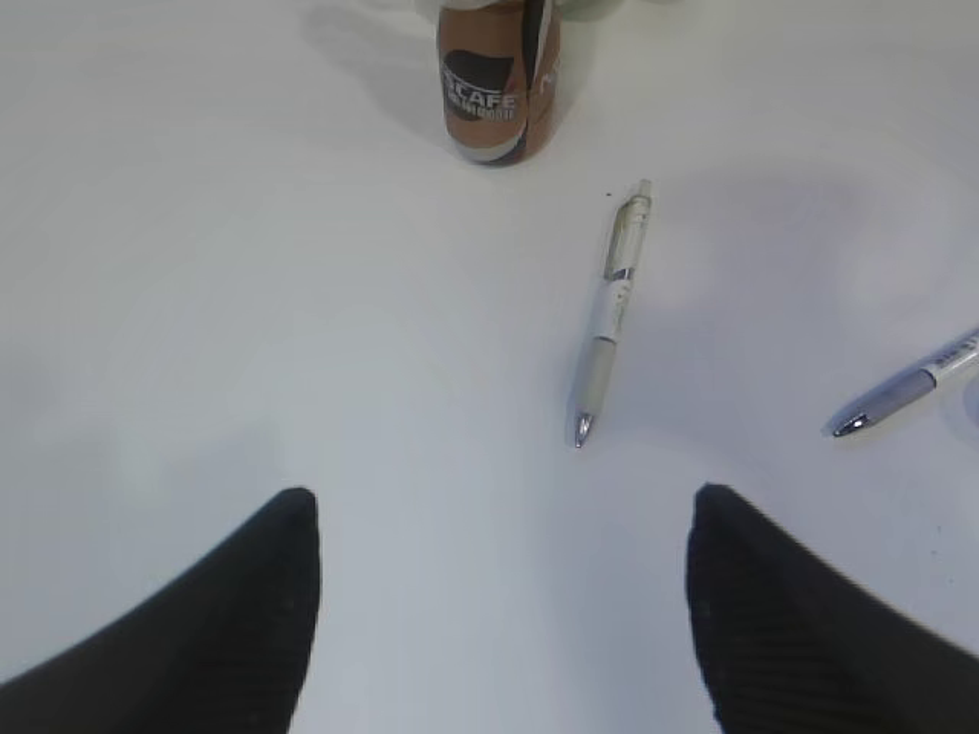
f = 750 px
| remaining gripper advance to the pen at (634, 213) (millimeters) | 285 |
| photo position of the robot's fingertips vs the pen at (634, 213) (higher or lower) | lower |
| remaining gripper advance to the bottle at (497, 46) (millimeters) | 244 |
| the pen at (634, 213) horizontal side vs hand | right |
